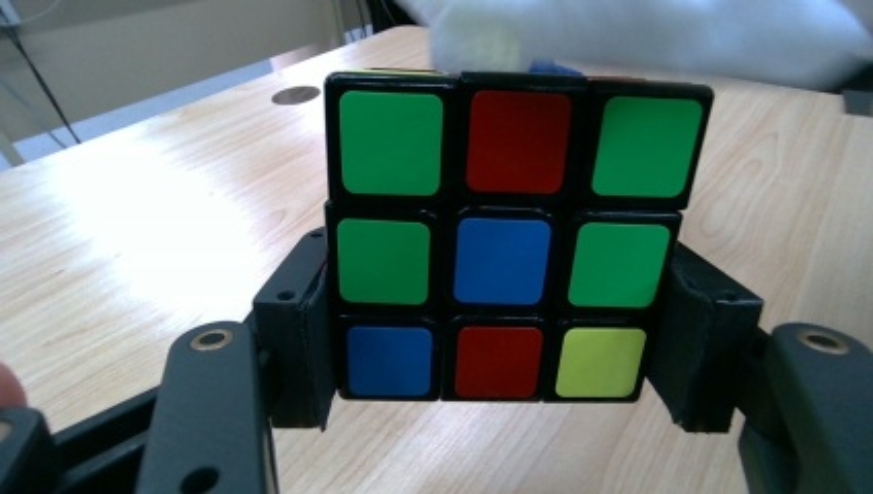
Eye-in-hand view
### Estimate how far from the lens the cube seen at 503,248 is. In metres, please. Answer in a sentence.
Measured from the camera, the cube seen at 503,248 is 0.079 m away.

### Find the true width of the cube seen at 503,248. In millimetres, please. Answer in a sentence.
A grasp on the cube seen at 503,248 requires a jaw opening of about 61 mm.

